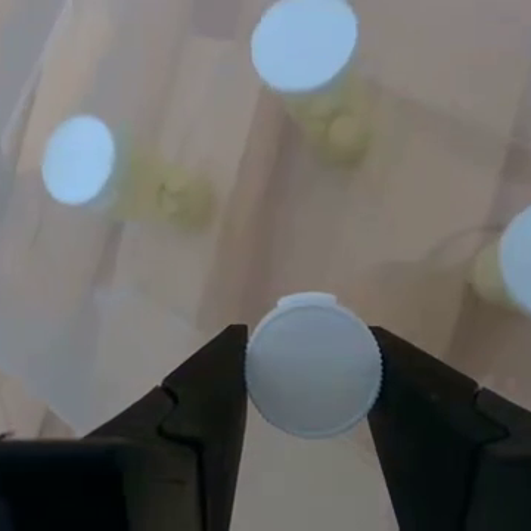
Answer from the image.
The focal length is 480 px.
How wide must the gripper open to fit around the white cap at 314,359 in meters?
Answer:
0.025
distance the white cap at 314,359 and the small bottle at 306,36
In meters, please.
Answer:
0.080
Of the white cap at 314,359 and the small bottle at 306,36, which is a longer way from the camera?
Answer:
small bottle
